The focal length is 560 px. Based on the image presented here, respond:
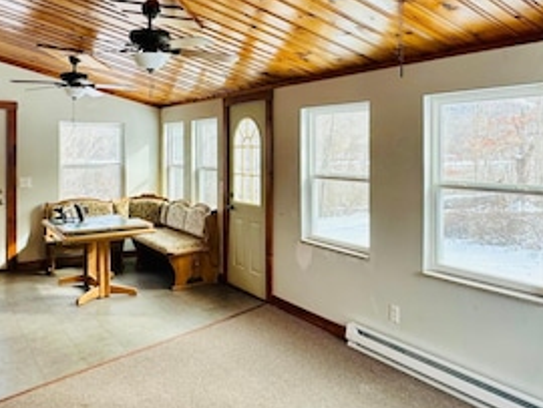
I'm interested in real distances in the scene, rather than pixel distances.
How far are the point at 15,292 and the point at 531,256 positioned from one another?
16.1ft

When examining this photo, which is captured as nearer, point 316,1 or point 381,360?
point 316,1

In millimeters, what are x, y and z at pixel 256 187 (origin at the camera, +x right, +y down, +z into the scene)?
(-144, -191, 5750)

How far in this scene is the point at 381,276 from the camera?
13.5 feet

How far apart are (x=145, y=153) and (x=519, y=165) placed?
5.60 meters

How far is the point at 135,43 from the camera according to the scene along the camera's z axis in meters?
3.38

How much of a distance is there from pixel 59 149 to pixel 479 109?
213 inches

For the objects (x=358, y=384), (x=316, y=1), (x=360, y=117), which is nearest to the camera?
(x=316, y=1)

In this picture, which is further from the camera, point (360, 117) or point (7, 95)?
point (7, 95)

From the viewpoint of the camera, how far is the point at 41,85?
6719 millimetres

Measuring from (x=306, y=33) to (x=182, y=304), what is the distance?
9.89 feet

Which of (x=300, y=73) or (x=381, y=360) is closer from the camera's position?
(x=381, y=360)

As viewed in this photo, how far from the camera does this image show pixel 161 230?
6.96m

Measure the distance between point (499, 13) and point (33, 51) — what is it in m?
4.89

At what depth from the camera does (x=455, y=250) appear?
3658 mm

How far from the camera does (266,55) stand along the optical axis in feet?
14.2

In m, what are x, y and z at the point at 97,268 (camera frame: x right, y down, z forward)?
(-1.72, 0.61, 5.75)

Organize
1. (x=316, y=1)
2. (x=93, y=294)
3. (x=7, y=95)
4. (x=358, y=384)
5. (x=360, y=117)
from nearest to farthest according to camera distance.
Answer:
1. (x=316, y=1)
2. (x=358, y=384)
3. (x=360, y=117)
4. (x=93, y=294)
5. (x=7, y=95)

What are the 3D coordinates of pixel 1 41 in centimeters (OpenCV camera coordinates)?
(-274, -168, 569)

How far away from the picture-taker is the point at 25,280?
252 inches

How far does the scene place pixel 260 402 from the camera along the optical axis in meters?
3.43

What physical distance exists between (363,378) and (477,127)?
1.77 m

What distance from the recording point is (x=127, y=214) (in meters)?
7.46
